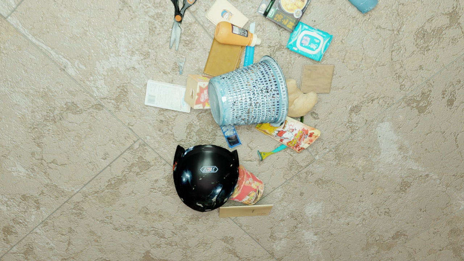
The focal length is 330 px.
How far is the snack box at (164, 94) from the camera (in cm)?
113.5
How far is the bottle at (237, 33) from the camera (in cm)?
103.7
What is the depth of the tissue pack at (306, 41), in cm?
108.2
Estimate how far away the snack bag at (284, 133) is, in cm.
119.3
